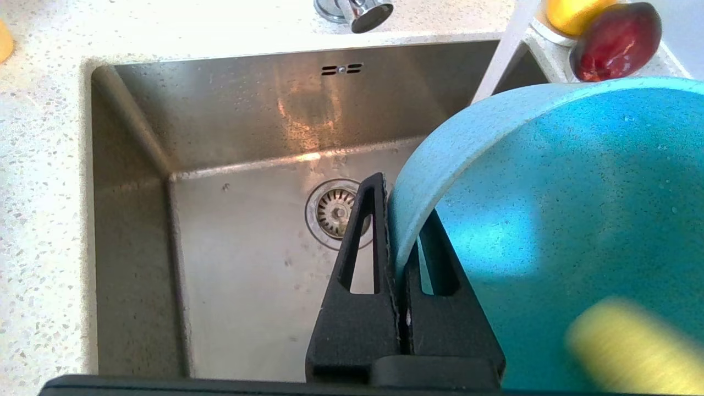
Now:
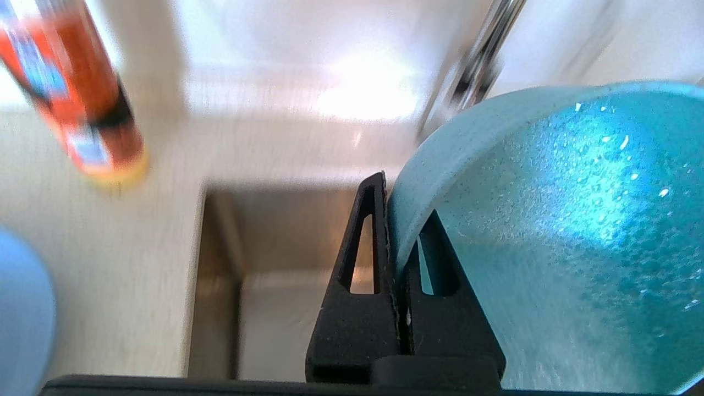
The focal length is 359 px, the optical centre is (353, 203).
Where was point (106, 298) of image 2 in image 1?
out of view
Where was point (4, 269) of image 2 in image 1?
out of view
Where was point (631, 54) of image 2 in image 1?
out of view
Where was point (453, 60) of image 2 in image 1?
out of view
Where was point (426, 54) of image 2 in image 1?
out of view
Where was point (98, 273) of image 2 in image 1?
out of view
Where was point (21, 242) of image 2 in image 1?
out of view
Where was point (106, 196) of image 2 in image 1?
out of view
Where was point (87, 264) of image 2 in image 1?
out of view
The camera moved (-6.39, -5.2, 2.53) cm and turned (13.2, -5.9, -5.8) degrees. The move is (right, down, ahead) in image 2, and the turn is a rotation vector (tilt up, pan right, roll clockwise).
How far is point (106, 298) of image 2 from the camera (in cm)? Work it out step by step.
Same point in image 1: out of view, so can't triangulate
Depth by eye ≈ 26.3 cm
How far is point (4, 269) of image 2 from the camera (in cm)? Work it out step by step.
Same point in image 1: out of view, so can't triangulate
Depth by eye ≈ 27.2 cm
